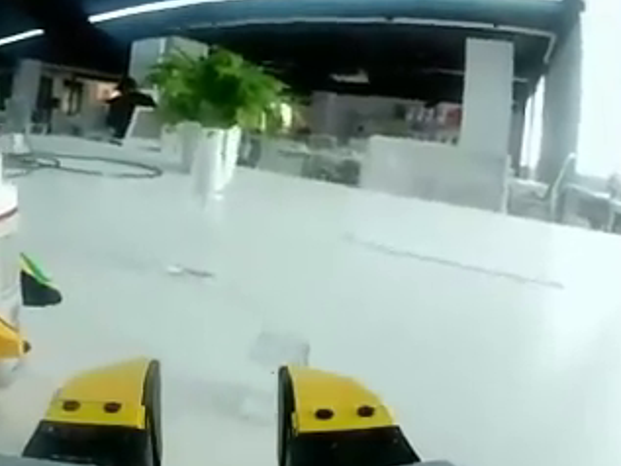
| closer one (the spot at pixel 42,394, the spot at pixel 441,96) | The spot at pixel 42,394 |
| the spot at pixel 44,114 observed depth | 4.14 m |
| depth reading for the spot at pixel 533,249 | 0.63 m |
| farther-by the spot at pixel 490,100 vs the spot at pixel 220,259 | 4.28 m |
| real distance the spot at pixel 490,100 to the spot at pixel 533,249 | 4.75 m |
| camera depth of the spot at pixel 373,89 | 5.11 m |
| the spot at pixel 220,259 / the spot at pixel 441,96 distance | 5.31 m |
